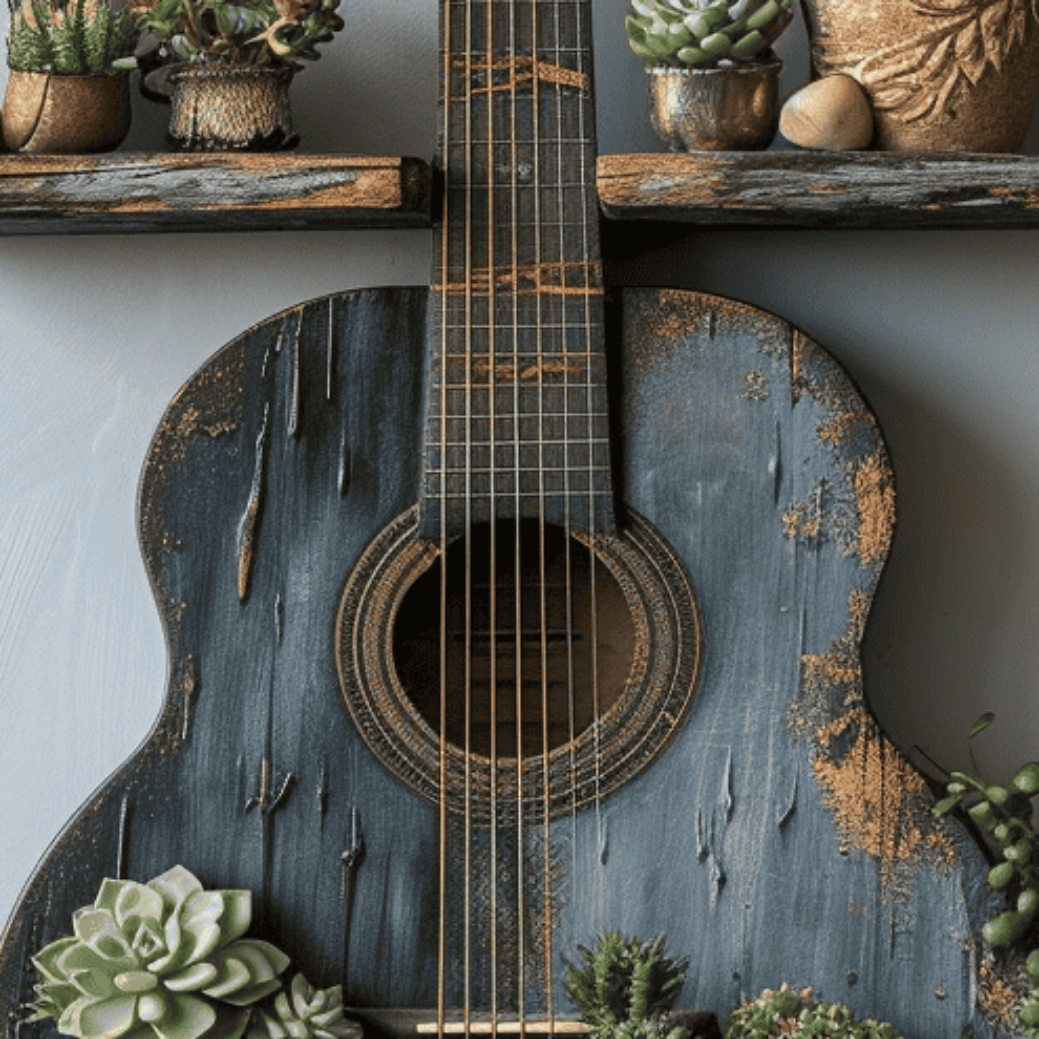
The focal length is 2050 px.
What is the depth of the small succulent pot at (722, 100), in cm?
117.0
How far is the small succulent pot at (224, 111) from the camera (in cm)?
117.7
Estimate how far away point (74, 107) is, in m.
1.189
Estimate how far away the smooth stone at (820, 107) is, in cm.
115.6
